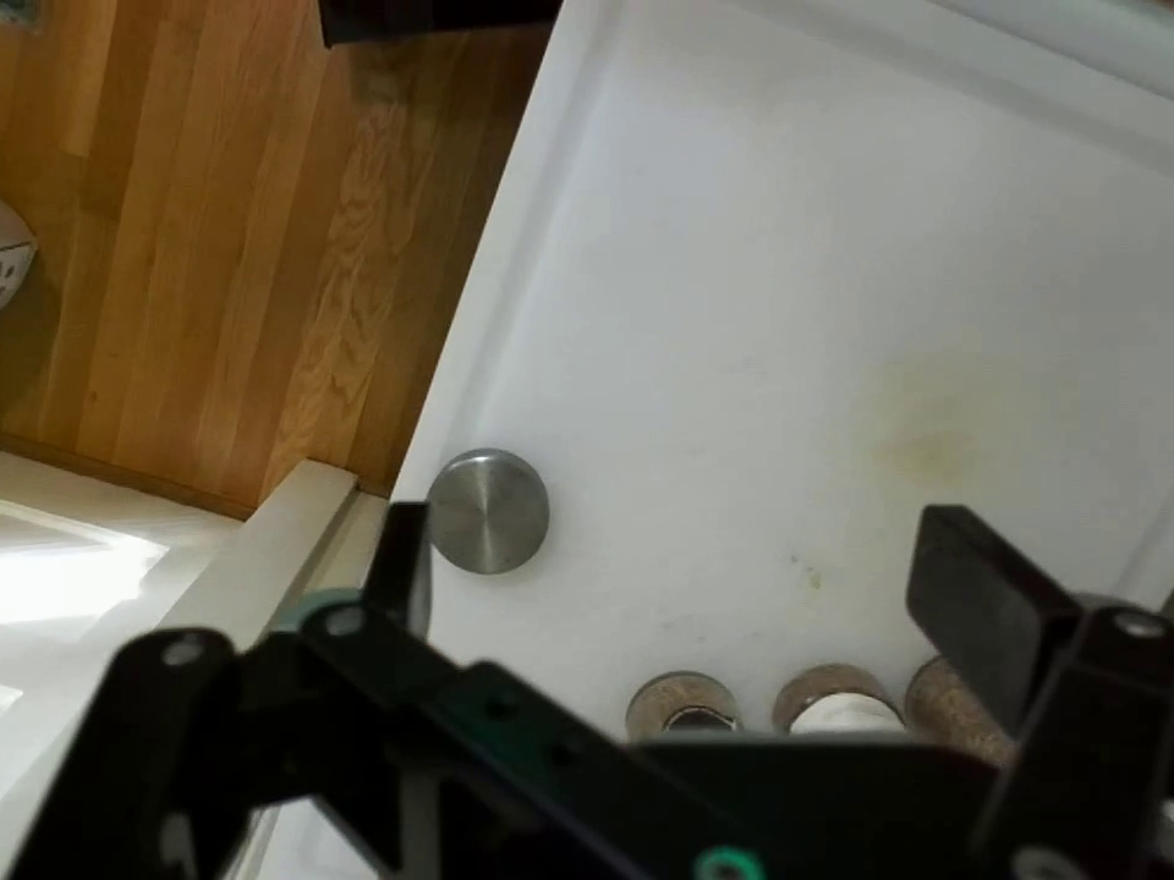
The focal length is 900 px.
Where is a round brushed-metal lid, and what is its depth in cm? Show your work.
Location: (489, 493)
Edges: (487, 449), (487, 573)
Size in the image = 573 - 449 = 124 px
Physical size ≈ 4.5 cm
Distance = focal length · physical size / size in the image = 900 · 4.5 / 124 = 32.7 cm
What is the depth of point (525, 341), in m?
0.32
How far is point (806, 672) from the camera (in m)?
0.34
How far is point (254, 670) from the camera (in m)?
0.11
